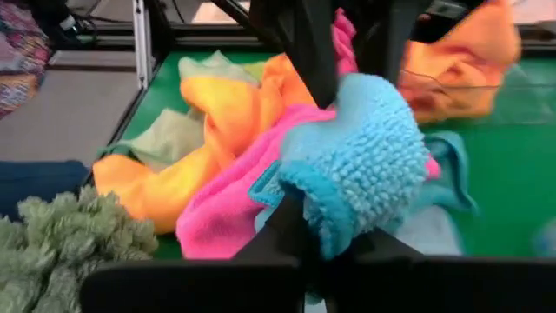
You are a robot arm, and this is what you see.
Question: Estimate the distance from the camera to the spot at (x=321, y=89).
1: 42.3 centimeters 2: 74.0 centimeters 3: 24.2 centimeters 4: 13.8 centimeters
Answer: 4

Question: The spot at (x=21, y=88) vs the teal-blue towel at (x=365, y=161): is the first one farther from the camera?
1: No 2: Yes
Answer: 2

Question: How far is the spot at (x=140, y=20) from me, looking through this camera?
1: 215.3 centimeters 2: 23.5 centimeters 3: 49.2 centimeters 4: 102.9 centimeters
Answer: 3

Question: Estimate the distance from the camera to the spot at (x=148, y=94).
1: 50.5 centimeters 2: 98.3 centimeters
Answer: 1

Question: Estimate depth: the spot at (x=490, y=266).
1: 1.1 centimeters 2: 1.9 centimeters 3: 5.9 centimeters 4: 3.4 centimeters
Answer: 4

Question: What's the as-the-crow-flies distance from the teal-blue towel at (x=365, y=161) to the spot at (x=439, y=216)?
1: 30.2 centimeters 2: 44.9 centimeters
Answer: 1

